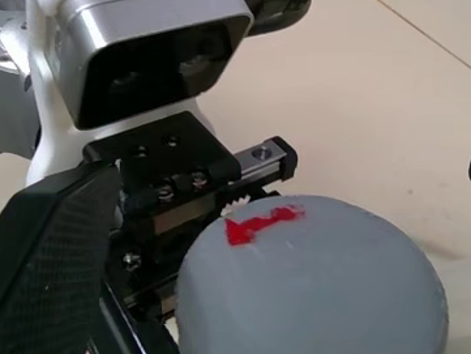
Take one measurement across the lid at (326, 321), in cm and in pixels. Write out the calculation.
Physical size ≈ 4.4 cm
Edge pixels: (178, 321), (448, 321)
Size in the image = 448 - 178 = 270 px
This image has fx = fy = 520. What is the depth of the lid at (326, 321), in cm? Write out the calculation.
Depth = focal length × physical size / size in the image = 520 × 4.4 / 270 = 8.5 cm
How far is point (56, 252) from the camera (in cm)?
7.0
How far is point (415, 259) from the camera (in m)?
0.09
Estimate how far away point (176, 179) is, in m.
0.14
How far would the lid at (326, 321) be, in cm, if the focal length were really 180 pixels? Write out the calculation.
Depth = focal length × physical size / size in the image = 180 × 4.4 / 270 = 2.9 cm
